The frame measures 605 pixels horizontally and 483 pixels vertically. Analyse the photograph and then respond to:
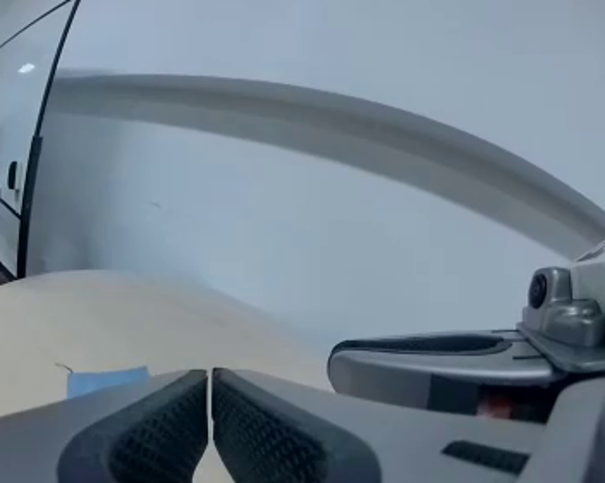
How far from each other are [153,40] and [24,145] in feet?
2.302

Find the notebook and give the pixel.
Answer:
(109, 380)

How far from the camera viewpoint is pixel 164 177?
100.6 centimetres

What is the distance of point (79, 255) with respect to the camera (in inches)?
43.34

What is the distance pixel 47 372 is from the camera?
288mm

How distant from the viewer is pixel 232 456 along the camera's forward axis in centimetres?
8.3

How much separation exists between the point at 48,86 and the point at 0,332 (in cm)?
88.3

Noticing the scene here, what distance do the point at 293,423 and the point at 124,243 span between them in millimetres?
1310

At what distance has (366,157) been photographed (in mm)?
932

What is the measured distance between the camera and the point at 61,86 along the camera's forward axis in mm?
965

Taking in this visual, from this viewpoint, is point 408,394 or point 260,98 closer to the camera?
point 408,394

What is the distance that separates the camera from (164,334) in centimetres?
58.8

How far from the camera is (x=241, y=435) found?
0.262 ft

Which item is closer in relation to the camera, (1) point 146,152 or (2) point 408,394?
(2) point 408,394

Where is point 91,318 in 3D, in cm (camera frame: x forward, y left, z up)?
(49.1, 51.5, -20.4)

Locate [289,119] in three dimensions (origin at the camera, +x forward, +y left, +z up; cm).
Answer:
(94.0, 3.0, 45.5)

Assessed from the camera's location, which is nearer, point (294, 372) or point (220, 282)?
point (294, 372)

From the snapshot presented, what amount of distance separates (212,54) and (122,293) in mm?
918
